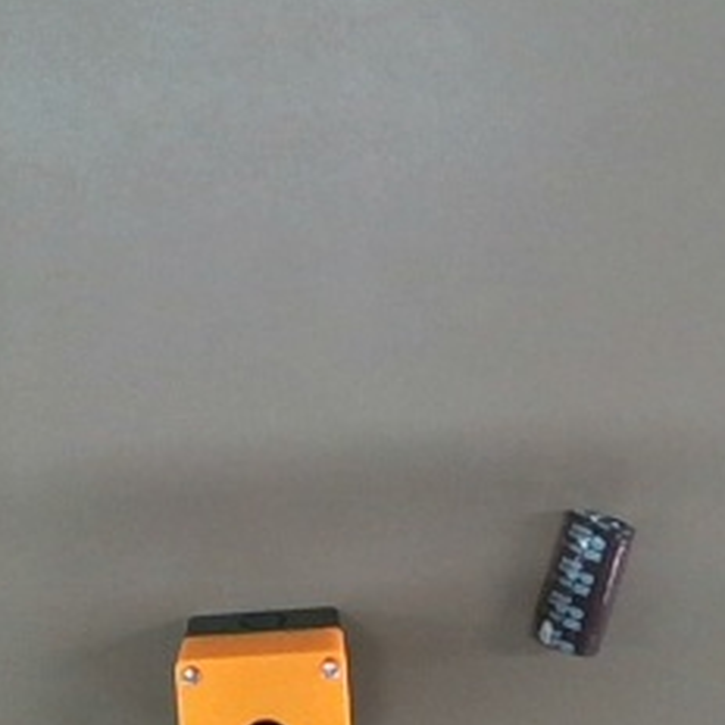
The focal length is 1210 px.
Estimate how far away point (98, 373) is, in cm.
54.9
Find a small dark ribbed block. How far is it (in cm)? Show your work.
Location: (582, 582)
Opposite edges: (560, 650), (603, 512)
Size in the image = sqrt((603 - 560)^2 + (650 - 512)^2) = 145 px
Real size ≈ 6.5 cm
Depth = focal length * real size / size in the image = 1210 * 6.5 / 145 = 54.2 cm
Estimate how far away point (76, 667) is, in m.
0.567
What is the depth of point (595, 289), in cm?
54.9
